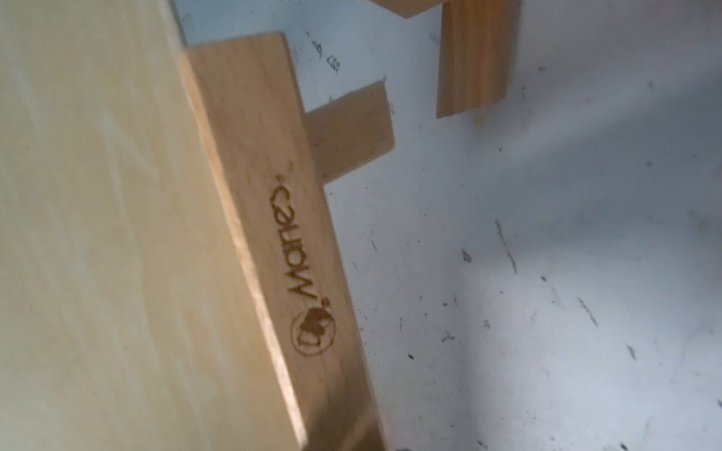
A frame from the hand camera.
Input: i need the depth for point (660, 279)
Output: Around 114 mm.
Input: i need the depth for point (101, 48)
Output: Around 72 mm.
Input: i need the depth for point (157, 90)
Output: Around 73 mm.
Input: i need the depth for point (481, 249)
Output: Around 144 mm.
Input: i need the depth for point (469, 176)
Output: Around 146 mm.
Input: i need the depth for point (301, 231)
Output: Around 79 mm.
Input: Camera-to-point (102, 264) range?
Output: Around 84 mm.
